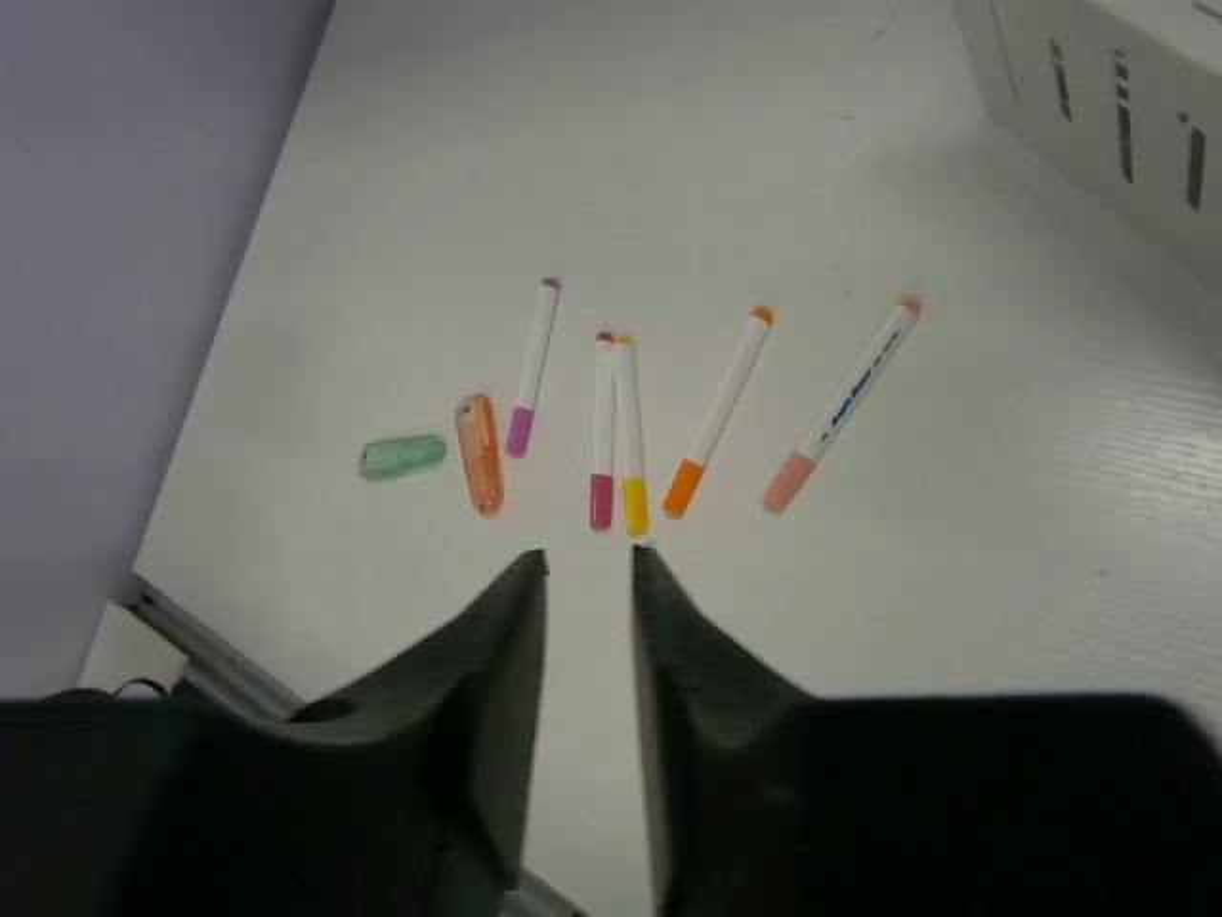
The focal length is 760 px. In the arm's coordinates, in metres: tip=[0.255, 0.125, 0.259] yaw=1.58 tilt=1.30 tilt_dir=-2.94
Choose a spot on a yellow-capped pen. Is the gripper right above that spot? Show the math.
Yellow-capped pen: pixel (631, 438)
Spot straight below the gripper: (909, 663)
Gap right in the image ~ -0.138 m
Gap up in the image ~ 0.138 m
Image right, in the arm's axes = (cos(yaw), sin(yaw)) = (cos(1.58), sin(1.58)) = (-0.009, 1.000)
Image up, in the arm's axes = (-sin(yaw), cos(yaw)) = (-1.000, -0.009)
Move = gap right * image right + gap up * image up = -0.138 * (-0.009, 1.000) + 0.138 * (-1.000, -0.009) = (-0.137, -0.139) m
Target = tip + move = (0.255, 0.125) + (-0.137, -0.139) = (0.118, -0.014) m
Length of the move = sqrt((-0.137)**2 + (-0.139)**2) = 0.195 m
Lined up (within 0.02 m)? 0.195 >= 0.02, so no
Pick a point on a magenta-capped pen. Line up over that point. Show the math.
Magenta-capped pen: pixel (548, 291)
Spot straight below the gripper: (909, 663)
Gap right in the image ~ -0.196 m
Gap up in the image ~ 0.258 m
Image right, in the arm's axes = (cos(yaw), sin(yaw)) = (cos(1.58), sin(1.58)) = (-0.009, 1.000)
Image up, in the arm's axes = (-sin(yaw), cos(yaw)) = (-1.000, -0.009)
Move = gap right * image right + gap up * image up = -0.196 * (-0.009, 1.000) + 0.258 * (-1.000, -0.009) = (-0.256, -0.198) m
Target = tip + move = (0.255, 0.125) + (-0.256, -0.198) = (-0.001, -0.073) m
Length of the move = sqrt((-0.256)**2 + (-0.198)**2) = 0.324 m
Lined up before the move (within 0.02 m)? 0.324 >= 0.02, so no
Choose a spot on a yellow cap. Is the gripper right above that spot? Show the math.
Yellow cap: pixel (634, 486)
Spot straight below the gripper: (909, 663)
Gap right in the image ~ -0.136 m
Gap up in the image ~ 0.108 m
Image right, in the arm's axes = (cos(yaw), sin(yaw)) = (cos(1.58), sin(1.58)) = (-0.009, 1.000)
Image up, in the arm's axes = (-sin(yaw), cos(yaw)) = (-1.000, -0.009)
Move = gap right * image right + gap up * image up = -0.136 * (-0.009, 1.000) + 0.108 * (-1.000, -0.009) = (-0.107, -0.137) m
Target = tip + move = (0.255, 0.125) + (-0.107, -0.137) = (0.148, -0.012) m
Length of the move = sqrt((-0.107)**2 + (-0.137)**2) = 0.174 m
Lined up (within 0.02 m)? 0.174 >= 0.02, so no
